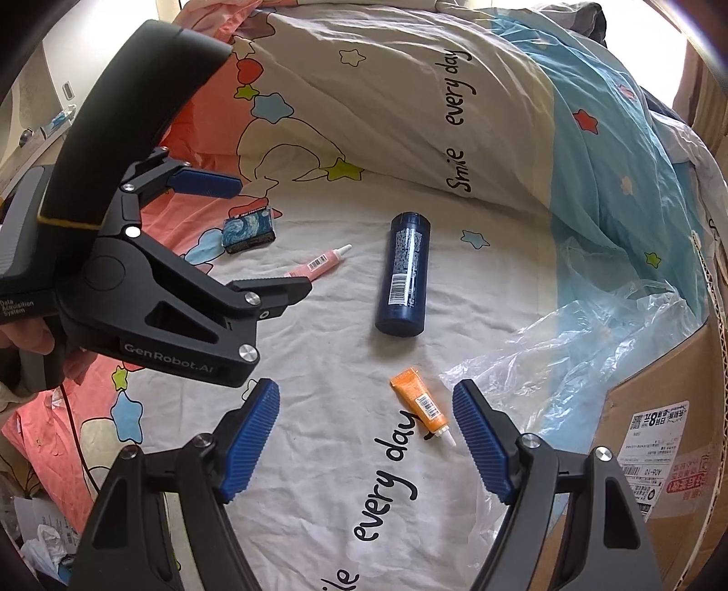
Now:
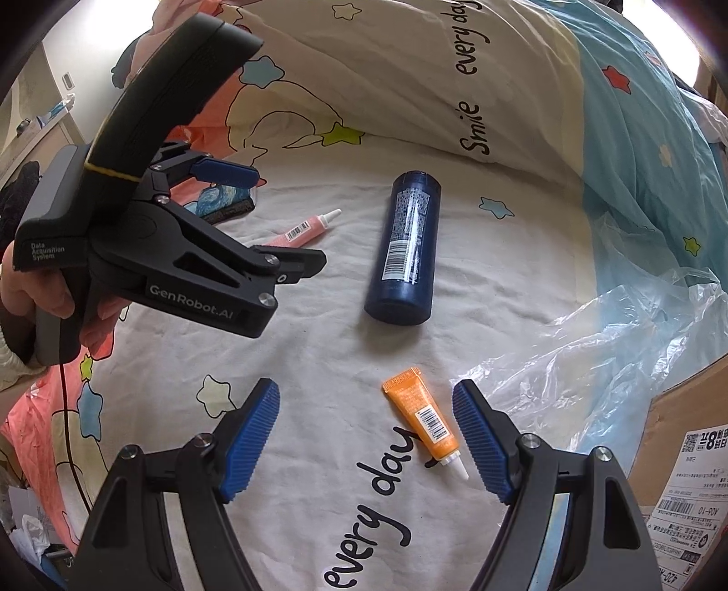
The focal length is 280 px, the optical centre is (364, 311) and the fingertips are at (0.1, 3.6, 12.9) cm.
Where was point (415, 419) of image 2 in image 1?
[415, 404]
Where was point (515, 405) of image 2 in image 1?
[485, 390]
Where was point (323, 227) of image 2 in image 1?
[337, 260]
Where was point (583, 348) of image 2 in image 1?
[538, 351]
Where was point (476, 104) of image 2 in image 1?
[461, 150]
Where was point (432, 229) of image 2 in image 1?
[424, 262]
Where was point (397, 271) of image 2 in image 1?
[399, 298]
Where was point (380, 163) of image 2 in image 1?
[379, 201]
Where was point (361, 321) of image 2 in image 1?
[372, 334]
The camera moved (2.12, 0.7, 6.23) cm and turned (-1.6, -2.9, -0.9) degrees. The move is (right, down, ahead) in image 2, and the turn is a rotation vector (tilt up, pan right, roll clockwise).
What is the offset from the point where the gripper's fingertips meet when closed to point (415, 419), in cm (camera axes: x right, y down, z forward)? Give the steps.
In image 1: (415, 404)
Lens distortion: small
Corrected for the turn = (415, 404) rotated by (1.6, 2.9, 0.9) degrees = (428, 397)
Shift in y = 397 - 419 = -22 px
Pixels from centre = 397 - 311 = 86 px
Depth = (focal length * move down - pixels from centre * move ahead) / shift = (280 * 0.7 - 86 * 6.23) / (-22) = (196 - 535.78) / (-22) = -339.78 / (-22) = 15.4 cm
Right of the camera: about 3.0 cm
Down from the camera: about 6.4 cm
From the fingertips = (right, down, depth) - fingertips = (3.0, 6.4, 15.4) - (0.1, 3.6, 12.9) = (2.9, 2.8, 2.5) cm
Would the fingertips close on that exact spot? no
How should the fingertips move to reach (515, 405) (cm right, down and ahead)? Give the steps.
In image 1: (485, 390)
Lens distortion: too large to triangulate
Estimated depth: about 13.9 cm
Right of the camera: about 8.8 cm
Down from the camera: about 5.5 cm
From the fingertips = (right, down, depth) - fingertips = (8.8, 5.5, 13.9) - (0.1, 3.6, 12.9) = (8.7, 1.9, 1.0) cm
Would the fingertips close on that exact spot? no
